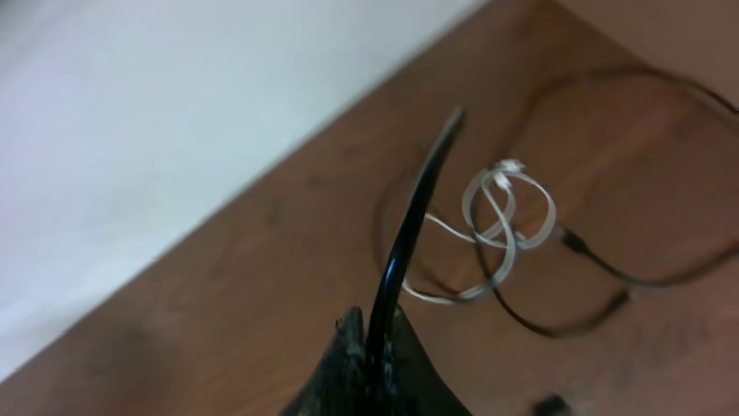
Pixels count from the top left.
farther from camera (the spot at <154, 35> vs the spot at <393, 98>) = spot at <393, 98>
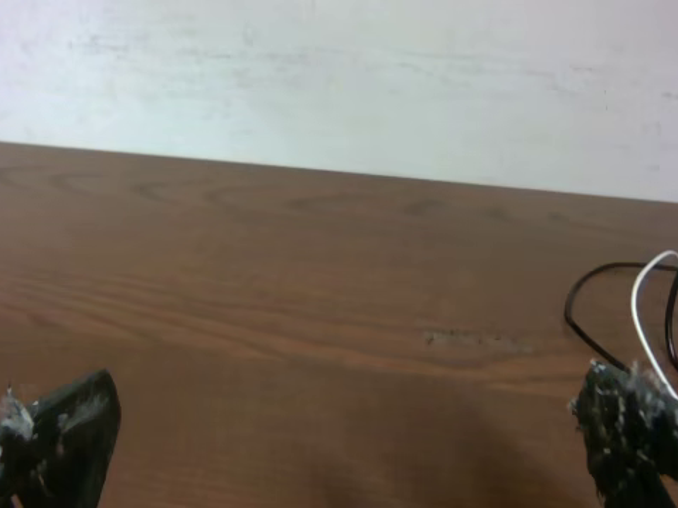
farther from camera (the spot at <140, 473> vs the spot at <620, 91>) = spot at <620, 91>
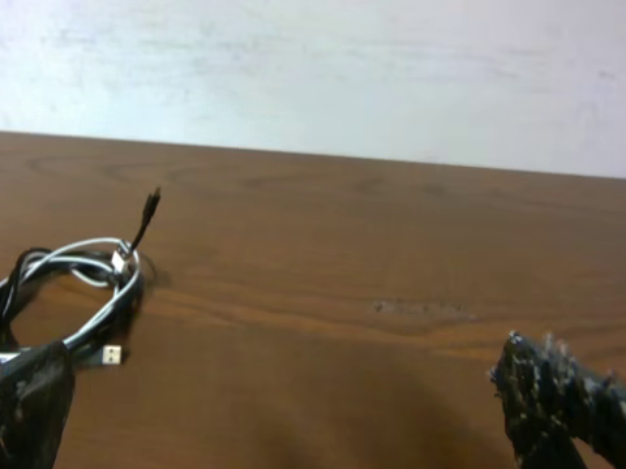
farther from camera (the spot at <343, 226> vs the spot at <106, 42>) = spot at <106, 42>
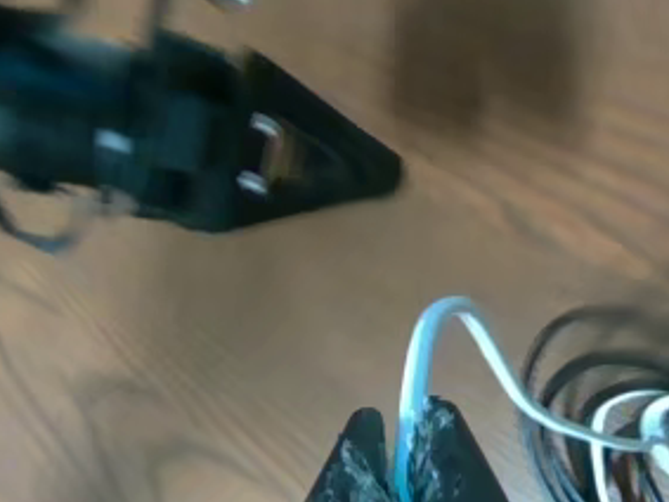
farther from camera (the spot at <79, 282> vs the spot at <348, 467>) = spot at <79, 282>
